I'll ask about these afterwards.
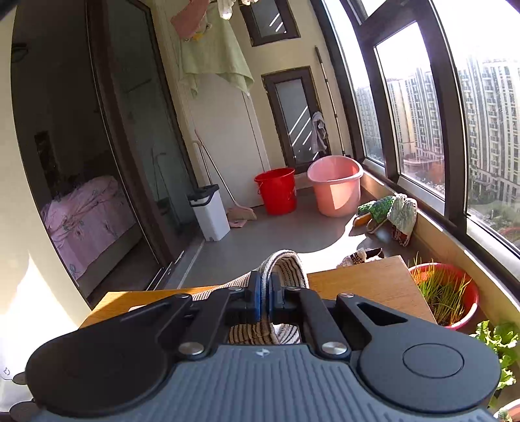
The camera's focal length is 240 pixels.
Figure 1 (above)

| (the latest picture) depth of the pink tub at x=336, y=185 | 1.6 metres |
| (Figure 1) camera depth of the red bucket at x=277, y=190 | 1.9 metres |
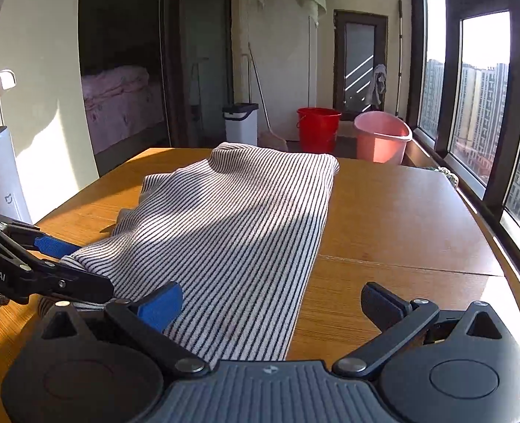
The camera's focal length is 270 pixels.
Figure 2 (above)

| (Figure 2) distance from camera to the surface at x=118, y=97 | 1.6 metres |
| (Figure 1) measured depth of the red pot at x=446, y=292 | 0.6 metres |
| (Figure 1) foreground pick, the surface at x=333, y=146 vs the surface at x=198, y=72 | the surface at x=198, y=72 |
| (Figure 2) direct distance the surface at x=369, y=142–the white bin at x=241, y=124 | 0.8 metres |
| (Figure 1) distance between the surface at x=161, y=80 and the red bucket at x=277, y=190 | 1.5 metres |
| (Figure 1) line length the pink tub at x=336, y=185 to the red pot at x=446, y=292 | 1.1 metres |
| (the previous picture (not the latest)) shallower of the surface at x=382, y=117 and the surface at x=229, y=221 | the surface at x=382, y=117 |
